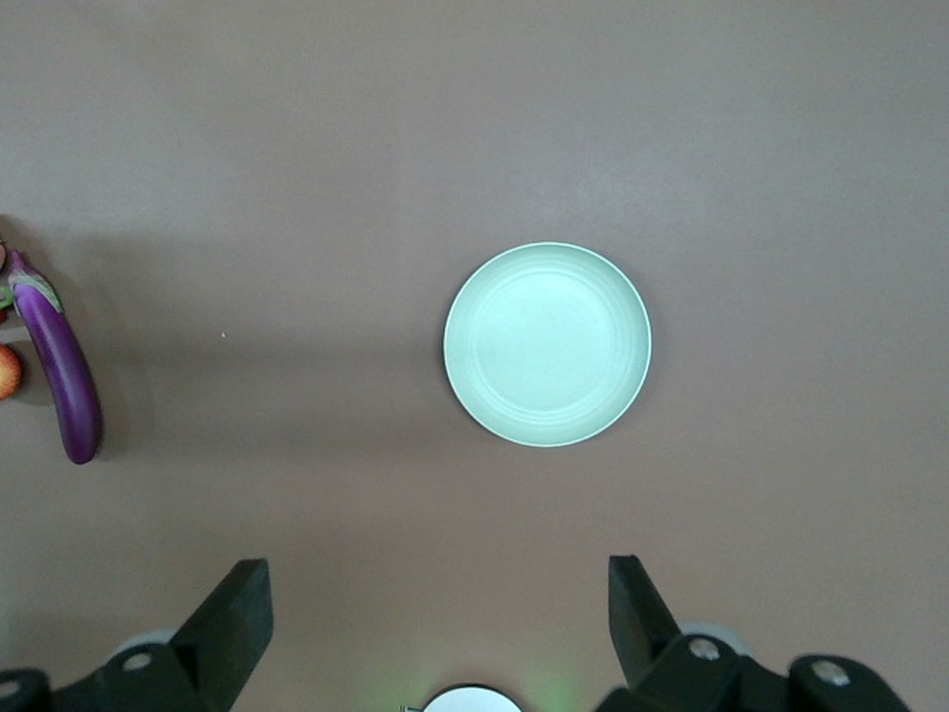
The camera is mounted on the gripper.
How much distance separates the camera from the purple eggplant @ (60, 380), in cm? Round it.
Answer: About 63 cm.
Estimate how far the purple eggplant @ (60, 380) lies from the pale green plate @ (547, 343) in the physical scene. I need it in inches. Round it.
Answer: About 21 in.
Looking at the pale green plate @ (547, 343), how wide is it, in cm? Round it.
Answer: About 22 cm.
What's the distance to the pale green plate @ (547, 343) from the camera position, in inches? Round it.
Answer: About 25 in.
